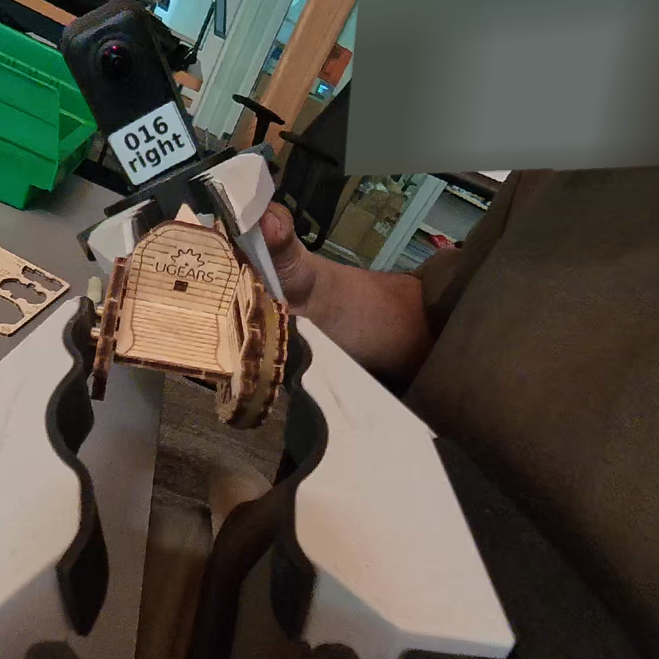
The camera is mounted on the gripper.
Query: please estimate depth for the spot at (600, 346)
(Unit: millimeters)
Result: In camera coordinates, the spot at (600, 346) has a depth of 227 mm.
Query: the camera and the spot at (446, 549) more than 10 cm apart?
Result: no
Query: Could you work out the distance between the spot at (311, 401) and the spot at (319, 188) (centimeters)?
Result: Going straight from the spot at (311, 401) to the spot at (319, 188) covers 201.9 cm.
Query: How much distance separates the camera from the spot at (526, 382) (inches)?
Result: The depth of the spot at (526, 382) is 9.6 in.
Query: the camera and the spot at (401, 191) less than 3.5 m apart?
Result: no
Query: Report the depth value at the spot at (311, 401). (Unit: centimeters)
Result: In this image, the depth of the spot at (311, 401) is roughly 10.2 cm.
